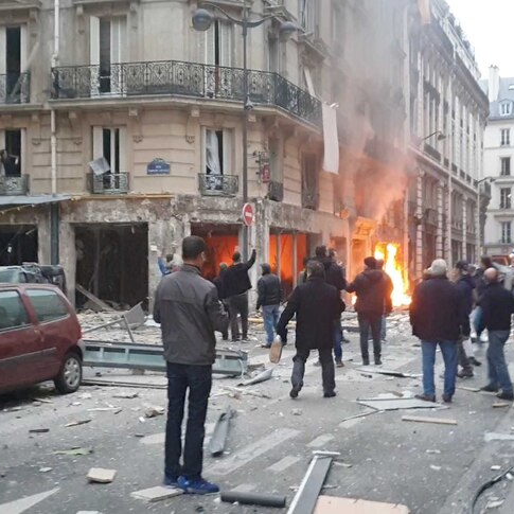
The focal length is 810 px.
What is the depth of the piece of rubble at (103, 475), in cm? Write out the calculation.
Edge pixels: (86, 474), (115, 476)
True span: about 22.6 cm
Span in pixels = sqrt((115 - 86)^2 + (476 - 474)^2) = 29 px
Distance = focal length * true span / span in pixels = 810 * 22.6 / 29 = 631.2 cm
